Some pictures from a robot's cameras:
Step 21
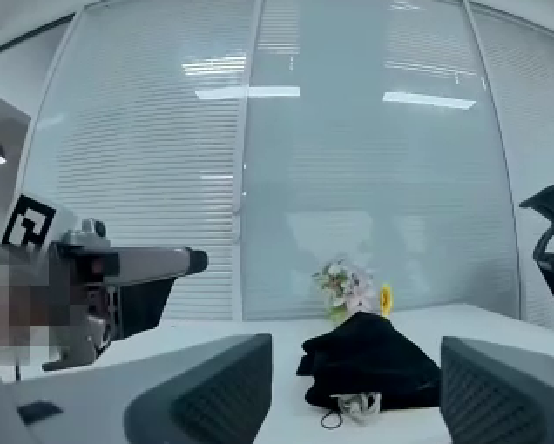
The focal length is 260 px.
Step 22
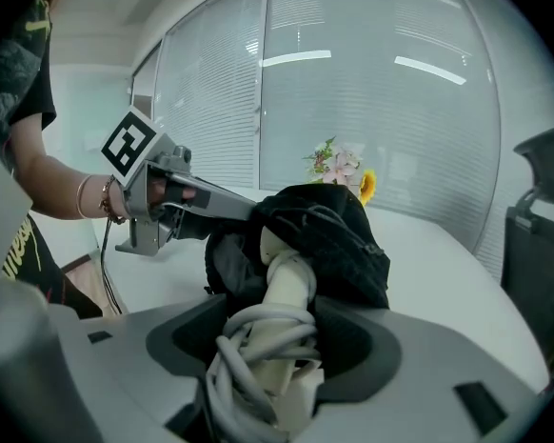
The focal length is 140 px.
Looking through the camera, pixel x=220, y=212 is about 147 mm away.
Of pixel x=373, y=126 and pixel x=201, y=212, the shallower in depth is pixel x=201, y=212.
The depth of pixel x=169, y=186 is 123 mm.
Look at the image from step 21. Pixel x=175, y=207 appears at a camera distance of 957 mm.
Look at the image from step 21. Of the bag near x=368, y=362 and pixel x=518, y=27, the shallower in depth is the bag near x=368, y=362.
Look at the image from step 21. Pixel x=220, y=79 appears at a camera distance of 1010 mm.
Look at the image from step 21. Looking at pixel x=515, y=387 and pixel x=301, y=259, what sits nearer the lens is pixel x=515, y=387.
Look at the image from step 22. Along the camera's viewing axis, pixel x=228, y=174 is 724 mm out.
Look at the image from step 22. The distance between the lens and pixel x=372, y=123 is 412 mm.
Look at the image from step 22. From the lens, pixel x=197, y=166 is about 811 mm away.
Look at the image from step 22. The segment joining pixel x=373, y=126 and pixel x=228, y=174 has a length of 686 mm.
